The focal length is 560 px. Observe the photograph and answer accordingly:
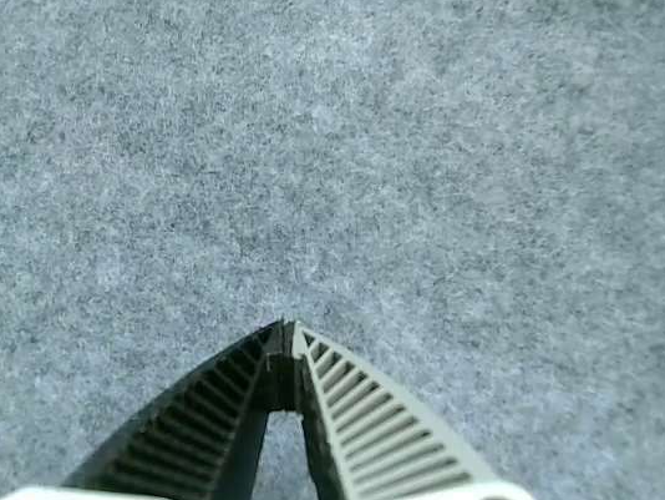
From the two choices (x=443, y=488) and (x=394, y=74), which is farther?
(x=394, y=74)

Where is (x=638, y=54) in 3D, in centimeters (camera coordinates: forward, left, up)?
(14.4, -7.6, 4.8)

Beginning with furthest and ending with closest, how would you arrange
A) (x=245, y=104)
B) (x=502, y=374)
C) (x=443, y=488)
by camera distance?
(x=245, y=104)
(x=502, y=374)
(x=443, y=488)

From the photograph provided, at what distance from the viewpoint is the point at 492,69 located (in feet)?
0.48

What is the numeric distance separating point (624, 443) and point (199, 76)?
0.14m

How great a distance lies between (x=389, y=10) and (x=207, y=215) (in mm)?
74

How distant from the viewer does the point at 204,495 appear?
0.259 feet

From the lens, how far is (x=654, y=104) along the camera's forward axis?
0.14 meters

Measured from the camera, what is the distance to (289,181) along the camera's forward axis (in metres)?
0.15

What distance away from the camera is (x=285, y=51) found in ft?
0.51

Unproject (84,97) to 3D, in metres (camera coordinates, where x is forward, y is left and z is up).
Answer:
(0.160, 0.071, 0.044)

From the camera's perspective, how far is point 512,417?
0.13 metres

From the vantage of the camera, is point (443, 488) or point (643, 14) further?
point (643, 14)

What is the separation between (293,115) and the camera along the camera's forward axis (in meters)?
0.15

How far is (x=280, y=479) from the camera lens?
0.13m

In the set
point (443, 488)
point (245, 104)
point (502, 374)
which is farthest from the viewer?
point (245, 104)

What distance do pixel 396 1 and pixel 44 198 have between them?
4.39 inches

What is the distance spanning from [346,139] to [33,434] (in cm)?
10.9

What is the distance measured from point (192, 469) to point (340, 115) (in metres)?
0.10

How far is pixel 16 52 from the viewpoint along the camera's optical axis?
0.541 feet

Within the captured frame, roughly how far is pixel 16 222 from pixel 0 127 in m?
0.03

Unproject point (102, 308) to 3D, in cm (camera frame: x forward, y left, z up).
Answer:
(14.5, 6.0, -1.5)
